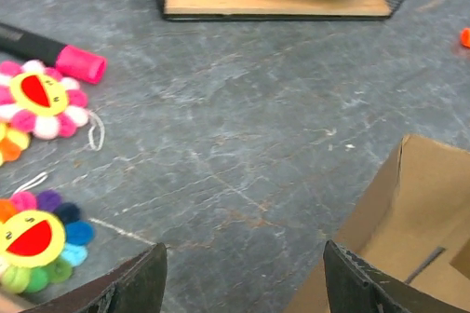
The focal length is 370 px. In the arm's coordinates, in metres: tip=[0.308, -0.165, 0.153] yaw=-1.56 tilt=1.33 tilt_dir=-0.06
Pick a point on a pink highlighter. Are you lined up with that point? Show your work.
Pink highlighter: at (74, 62)
Spot straight below the gripper: (198, 308)
Error right in the image ~ -0.118 m
Error up in the image ~ 0.190 m
Image right, in the arm's axes = (cos(yaw), sin(yaw)) = (cos(-1.56), sin(-1.56)) = (0.011, -1.000)
Image up, in the arm's axes = (-sin(yaw), cos(yaw)) = (1.000, 0.011)
Move = error right * image right + error up * image up = -0.118 * (0.011, -1.000) + 0.190 * (1.000, 0.011) = (0.189, 0.120) m
Target = tip + move = (0.308, -0.165) + (0.189, 0.120) = (0.497, -0.045) m
Distance to move = sqrt(0.189**2 + 0.120**2) = 0.224 m
Lined up (within 0.02 m)? 0.224 >= 0.02, so no
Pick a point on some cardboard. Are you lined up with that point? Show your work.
Cardboard: at (447, 219)
Spot straight below the gripper: (198, 308)
Error right in the image ~ 0.112 m
Error up in the image ~ 0.029 m
Image right, in the arm's axes = (cos(yaw), sin(yaw)) = (cos(-1.56), sin(-1.56)) = (0.011, -1.000)
Image up, in the arm's axes = (-sin(yaw), cos(yaw)) = (1.000, 0.011)
Move = error right * image right + error up * image up = 0.112 * (0.011, -1.000) + 0.029 * (1.000, 0.011) = (0.030, -0.112) m
Target = tip + move = (0.308, -0.165) + (0.030, -0.112) = (0.338, -0.277) m
Distance to move = sqrt(0.030**2 + (-0.112)**2) = 0.116 m
Lined up (within 0.02 m)? 0.116 >= 0.02, so no
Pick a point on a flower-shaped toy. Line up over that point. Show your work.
Flower-shaped toy: at (30, 97)
Spot straight below the gripper: (198, 308)
Error right in the image ~ -0.139 m
Error up in the image ~ 0.143 m
Image right, in the arm's axes = (cos(yaw), sin(yaw)) = (cos(-1.56), sin(-1.56)) = (0.011, -1.000)
Image up, in the arm's axes = (-sin(yaw), cos(yaw)) = (1.000, 0.011)
Move = error right * image right + error up * image up = -0.139 * (0.011, -1.000) + 0.143 * (1.000, 0.011) = (0.141, 0.141) m
Target = tip + move = (0.308, -0.165) + (0.141, 0.141) = (0.449, -0.024) m
Distance to move = sqrt(0.141**2 + 0.141**2) = 0.199 m
Lined up already (within 0.02 m)? 0.199 >= 0.02, so no
